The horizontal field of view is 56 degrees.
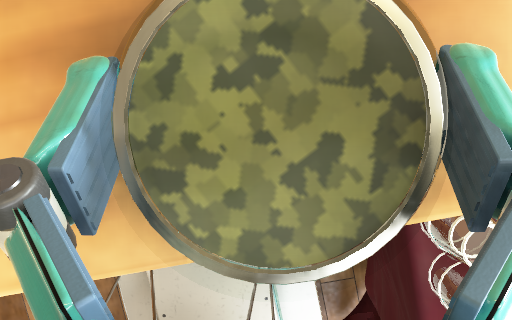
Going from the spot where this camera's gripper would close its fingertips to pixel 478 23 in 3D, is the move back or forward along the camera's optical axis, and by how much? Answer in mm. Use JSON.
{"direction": "forward", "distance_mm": 18}

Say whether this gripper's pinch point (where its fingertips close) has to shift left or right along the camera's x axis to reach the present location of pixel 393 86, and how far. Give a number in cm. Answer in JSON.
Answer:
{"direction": "right", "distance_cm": 3.0}

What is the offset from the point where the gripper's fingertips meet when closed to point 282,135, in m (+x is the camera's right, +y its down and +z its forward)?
(0.001, 0.012, -0.006)

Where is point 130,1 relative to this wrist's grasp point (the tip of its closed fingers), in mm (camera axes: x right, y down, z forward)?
(-47, -34, 24)

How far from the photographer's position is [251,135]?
12.9 cm

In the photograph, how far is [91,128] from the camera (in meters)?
0.11

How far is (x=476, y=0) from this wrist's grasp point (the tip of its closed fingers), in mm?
74

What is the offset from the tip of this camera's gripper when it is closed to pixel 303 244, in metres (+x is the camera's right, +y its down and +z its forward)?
(0.007, 0.042, -0.002)

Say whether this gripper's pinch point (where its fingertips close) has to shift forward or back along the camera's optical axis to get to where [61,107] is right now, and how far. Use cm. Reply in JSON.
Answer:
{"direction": "back", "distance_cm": 1.9}

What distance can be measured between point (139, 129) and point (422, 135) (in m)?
0.08

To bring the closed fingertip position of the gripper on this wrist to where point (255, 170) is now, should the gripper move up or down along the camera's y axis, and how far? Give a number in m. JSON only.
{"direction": "down", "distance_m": 0.021}

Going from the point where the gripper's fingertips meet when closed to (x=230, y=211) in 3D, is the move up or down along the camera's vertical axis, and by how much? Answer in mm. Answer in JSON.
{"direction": "down", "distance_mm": 33}

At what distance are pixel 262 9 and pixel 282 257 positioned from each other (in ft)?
0.22

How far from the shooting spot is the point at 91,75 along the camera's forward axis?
0.12 m

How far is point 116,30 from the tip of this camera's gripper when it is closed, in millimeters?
64

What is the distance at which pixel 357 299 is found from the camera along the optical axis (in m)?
1.37

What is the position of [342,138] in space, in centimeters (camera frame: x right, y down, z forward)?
(2.3, -0.6, 12.8)

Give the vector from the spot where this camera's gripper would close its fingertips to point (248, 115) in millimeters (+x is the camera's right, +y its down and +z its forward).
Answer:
(-8, 7, -7)

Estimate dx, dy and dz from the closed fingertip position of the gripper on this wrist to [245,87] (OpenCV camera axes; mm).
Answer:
(-9, -1, -8)

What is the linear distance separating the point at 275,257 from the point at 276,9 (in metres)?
0.07
